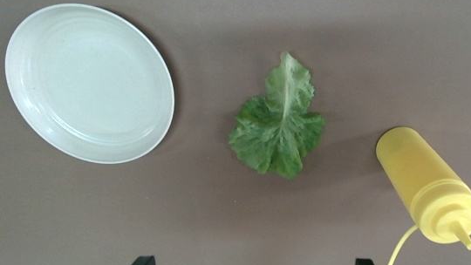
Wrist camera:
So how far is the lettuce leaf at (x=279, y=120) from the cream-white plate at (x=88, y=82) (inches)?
Roughly 9.6 inches.
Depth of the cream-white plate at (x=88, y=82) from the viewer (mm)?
Roughly 421 millimeters.
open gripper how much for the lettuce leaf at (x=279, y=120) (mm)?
Roughly 108 millimeters.
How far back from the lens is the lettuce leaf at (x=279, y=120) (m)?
Roughly 0.438 meters.
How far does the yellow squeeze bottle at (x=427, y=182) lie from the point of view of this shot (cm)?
Roughly 34.0 centimeters.
